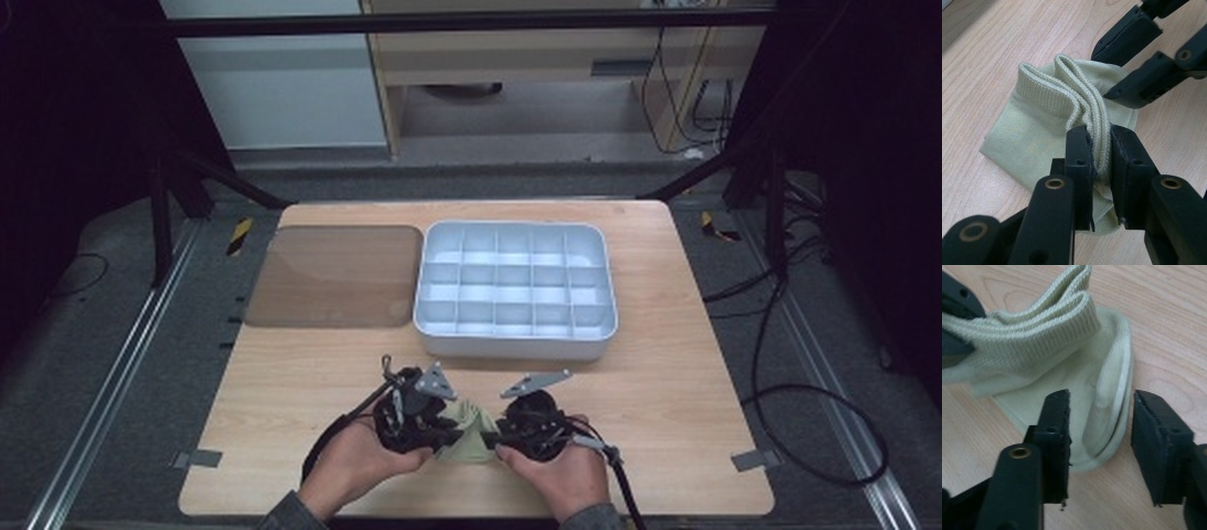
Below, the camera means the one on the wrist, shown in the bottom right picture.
Of the sock @ [1112, 399] and the surface at [988, 430], which lies nearer to the camera? sock @ [1112, 399]
Depth-wise, which is further back, the surface at [1106, 341] or the surface at [962, 416]? surface at [962, 416]
Judge whether the surface at [1111, 459] lies more than 0.059m away from the camera. Reply YES or NO. YES
Not the pixel distance, the real one: how far is the sock @ [1112, 399] from the surface at [962, 416] in m? Number only. 0.105
Range to the surface at [1107, 305] in m? Number only. 0.156
Tell me if the surface at [1026, 307] is nearer to the camera than 0.4m. Reply YES or NO. YES
